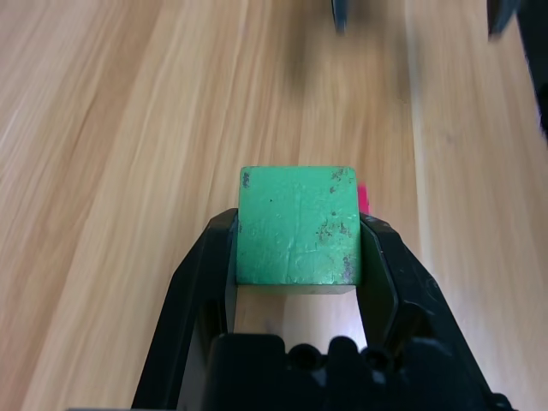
Point to the green block. Answer: (297, 224)
